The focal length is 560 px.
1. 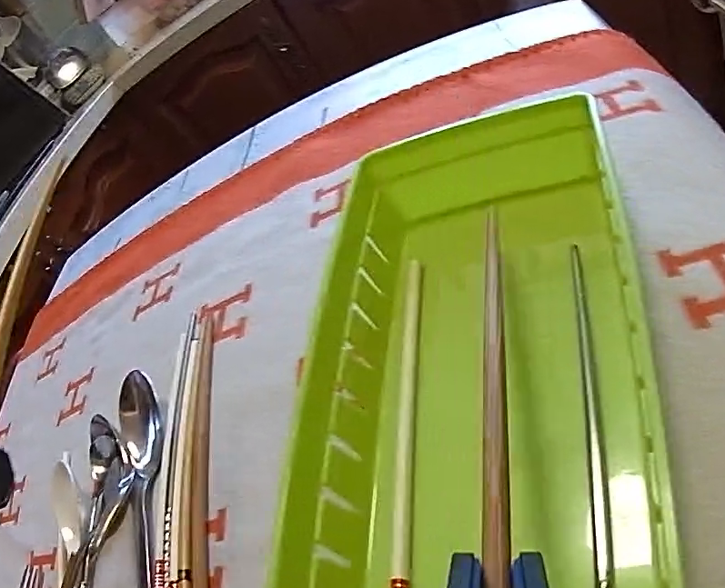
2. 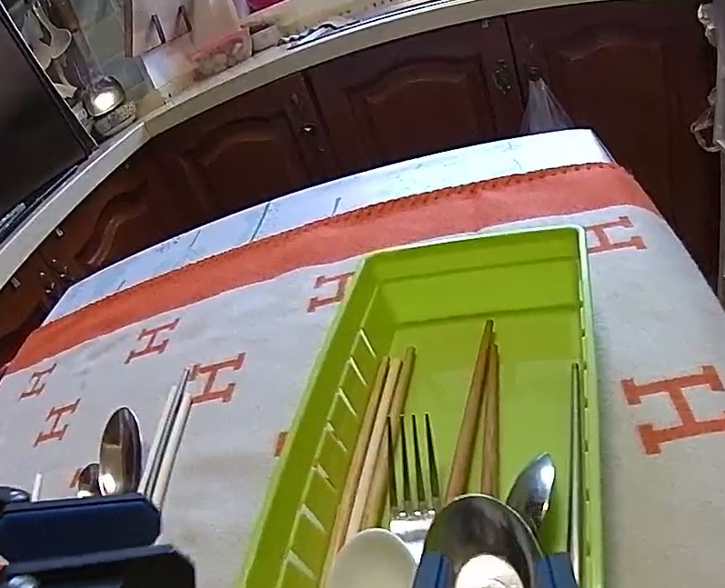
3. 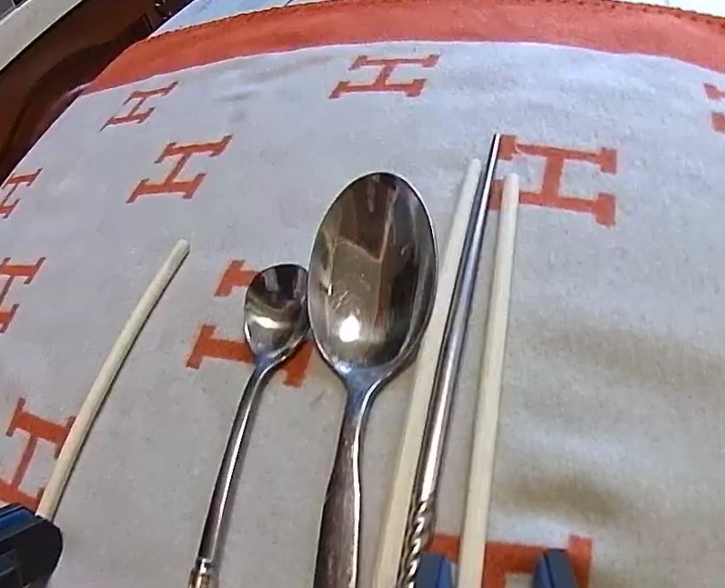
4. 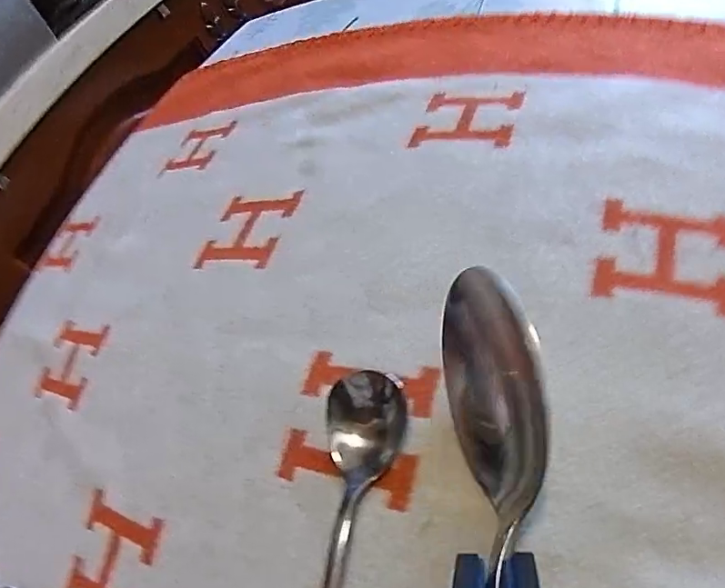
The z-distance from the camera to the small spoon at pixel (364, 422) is 6.0 in.
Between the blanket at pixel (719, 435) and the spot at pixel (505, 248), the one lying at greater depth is the spot at pixel (505, 248).
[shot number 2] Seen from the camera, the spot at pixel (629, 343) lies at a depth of 9.7 in.
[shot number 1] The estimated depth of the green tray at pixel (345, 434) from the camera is 7.8 in.
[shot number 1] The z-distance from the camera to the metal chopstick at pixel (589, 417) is 6.7 in.
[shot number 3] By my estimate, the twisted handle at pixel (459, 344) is 6.0 in from the camera.
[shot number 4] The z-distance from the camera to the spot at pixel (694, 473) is 4.6 in.
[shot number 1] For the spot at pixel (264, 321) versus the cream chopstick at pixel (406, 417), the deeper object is the spot at pixel (264, 321).
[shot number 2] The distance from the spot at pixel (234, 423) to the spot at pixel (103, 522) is 6.9 in.
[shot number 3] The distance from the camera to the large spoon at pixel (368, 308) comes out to 6.0 in.
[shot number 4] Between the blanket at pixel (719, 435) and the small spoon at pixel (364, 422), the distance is 3.8 in.
